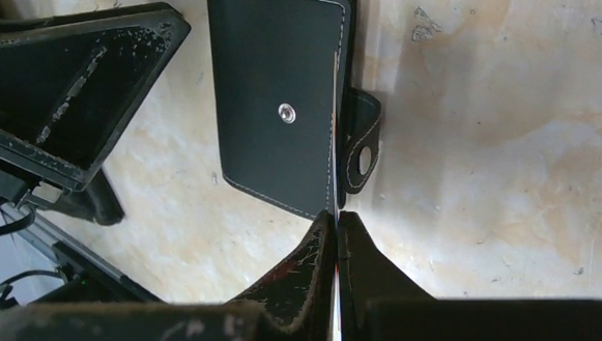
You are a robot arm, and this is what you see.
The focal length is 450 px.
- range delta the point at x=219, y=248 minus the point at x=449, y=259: 5.3 in
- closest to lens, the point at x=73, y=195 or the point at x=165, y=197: the point at x=165, y=197
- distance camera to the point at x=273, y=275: 3.7 in
